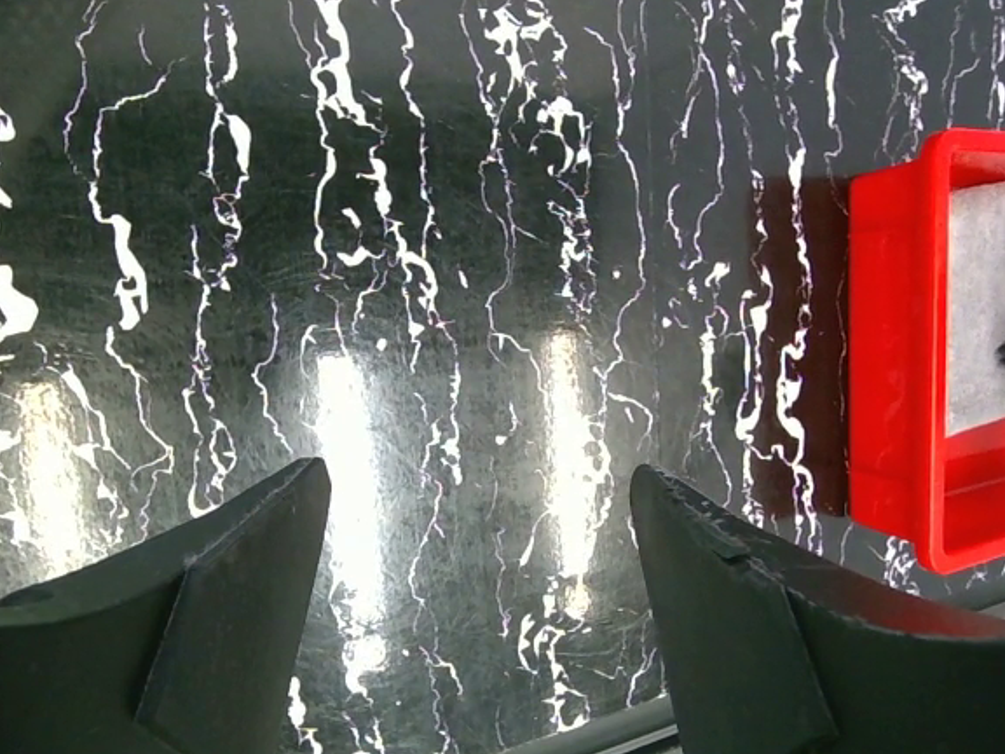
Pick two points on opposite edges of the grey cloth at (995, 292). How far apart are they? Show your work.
Actual size ≈ 18.7 cm
Opposite edges: (995, 184), (995, 419)
Size in the image = 419 - 184 = 235 px
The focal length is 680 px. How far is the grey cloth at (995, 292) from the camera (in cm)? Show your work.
Depth = focal length · actual size / size in the image = 680 · 18.7 / 235 = 54.1 cm
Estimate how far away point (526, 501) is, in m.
0.41
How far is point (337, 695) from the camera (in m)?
0.37
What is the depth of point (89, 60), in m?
0.30
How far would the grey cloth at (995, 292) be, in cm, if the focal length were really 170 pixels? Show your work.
Depth = focal length · actual size / size in the image = 170 · 18.7 / 235 = 13.5 cm
